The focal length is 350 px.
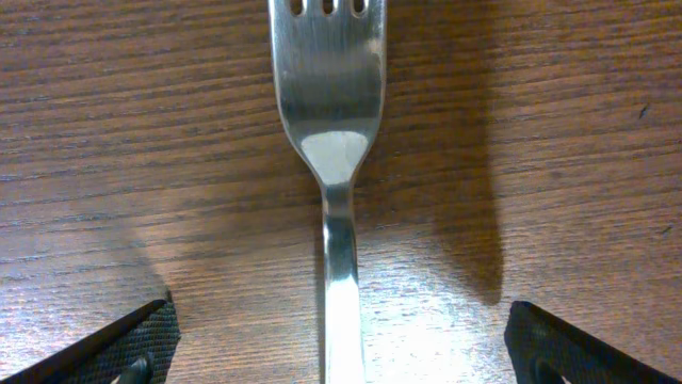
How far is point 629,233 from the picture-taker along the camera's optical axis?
10.0cm

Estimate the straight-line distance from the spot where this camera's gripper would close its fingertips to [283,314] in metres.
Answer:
0.016

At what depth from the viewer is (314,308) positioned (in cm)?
10.0

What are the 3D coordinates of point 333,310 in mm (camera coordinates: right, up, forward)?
(-1, -34, 99)

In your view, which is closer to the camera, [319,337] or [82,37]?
[82,37]

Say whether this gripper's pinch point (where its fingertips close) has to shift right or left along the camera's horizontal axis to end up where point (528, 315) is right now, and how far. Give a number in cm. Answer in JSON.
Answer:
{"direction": "right", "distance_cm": 4.7}

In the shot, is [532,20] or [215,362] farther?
[215,362]

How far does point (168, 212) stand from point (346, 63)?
2.32 inches

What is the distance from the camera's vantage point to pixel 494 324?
106 mm

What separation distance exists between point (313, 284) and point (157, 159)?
53mm

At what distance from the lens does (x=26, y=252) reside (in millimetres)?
91

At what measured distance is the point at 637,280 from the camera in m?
0.105

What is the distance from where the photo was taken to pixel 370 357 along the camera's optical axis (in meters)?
0.106

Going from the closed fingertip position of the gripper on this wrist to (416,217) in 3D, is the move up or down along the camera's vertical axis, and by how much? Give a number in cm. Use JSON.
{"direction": "up", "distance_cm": 2.8}

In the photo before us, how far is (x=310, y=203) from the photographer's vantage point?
92 millimetres

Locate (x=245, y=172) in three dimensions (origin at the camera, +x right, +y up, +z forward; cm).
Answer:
(-2.4, 0.5, 8.8)

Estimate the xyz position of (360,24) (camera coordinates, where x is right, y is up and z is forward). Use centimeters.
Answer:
(0.5, 3.6, 7.4)

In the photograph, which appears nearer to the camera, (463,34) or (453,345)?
(463,34)

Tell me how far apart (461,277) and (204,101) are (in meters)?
0.085

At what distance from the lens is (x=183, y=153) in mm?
86

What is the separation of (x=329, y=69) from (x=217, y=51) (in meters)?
0.027

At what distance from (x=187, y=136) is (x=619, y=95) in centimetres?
11.1

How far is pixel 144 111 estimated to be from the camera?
0.272 ft

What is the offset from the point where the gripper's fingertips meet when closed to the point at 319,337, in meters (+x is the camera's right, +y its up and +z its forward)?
(-0.005, -0.009, 0.008)

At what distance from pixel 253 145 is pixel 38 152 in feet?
0.172
